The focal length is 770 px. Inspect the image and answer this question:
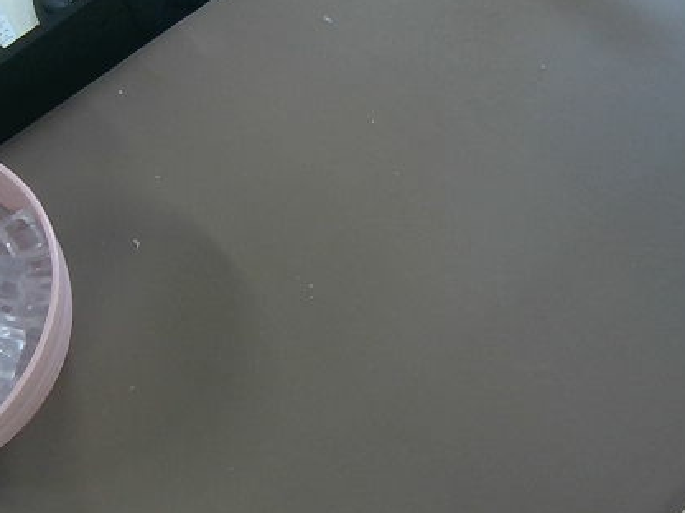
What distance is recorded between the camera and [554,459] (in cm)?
43.9

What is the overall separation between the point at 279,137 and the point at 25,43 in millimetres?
184

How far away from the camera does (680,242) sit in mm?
489

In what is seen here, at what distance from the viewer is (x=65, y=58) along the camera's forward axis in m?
0.545

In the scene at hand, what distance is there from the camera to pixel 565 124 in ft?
1.733

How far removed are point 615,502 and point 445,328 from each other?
5.38 inches

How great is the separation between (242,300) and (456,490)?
6.93 inches

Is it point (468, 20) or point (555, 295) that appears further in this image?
point (468, 20)

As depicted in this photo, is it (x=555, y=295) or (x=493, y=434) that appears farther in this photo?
(x=555, y=295)

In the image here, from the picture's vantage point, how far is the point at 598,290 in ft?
1.572

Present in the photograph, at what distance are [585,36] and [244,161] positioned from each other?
257 mm

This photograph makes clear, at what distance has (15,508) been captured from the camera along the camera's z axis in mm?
444

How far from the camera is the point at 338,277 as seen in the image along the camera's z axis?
49.3cm

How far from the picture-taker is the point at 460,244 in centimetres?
49.7

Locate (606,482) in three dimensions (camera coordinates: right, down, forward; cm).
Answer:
(14.9, 12.8, 43.3)

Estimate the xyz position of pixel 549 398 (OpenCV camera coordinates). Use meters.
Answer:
(0.122, 0.084, 0.454)

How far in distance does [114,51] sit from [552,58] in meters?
0.318

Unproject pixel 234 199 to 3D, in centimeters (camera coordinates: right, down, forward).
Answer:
(-7.3, -3.9, 52.0)

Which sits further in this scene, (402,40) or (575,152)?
(402,40)

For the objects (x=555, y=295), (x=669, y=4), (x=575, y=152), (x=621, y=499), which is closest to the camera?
(x=621, y=499)

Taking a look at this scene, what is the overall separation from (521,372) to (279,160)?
0.704 ft

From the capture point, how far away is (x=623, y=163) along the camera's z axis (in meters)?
0.514

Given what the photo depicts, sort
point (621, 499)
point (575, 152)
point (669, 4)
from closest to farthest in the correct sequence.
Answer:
1. point (621, 499)
2. point (575, 152)
3. point (669, 4)
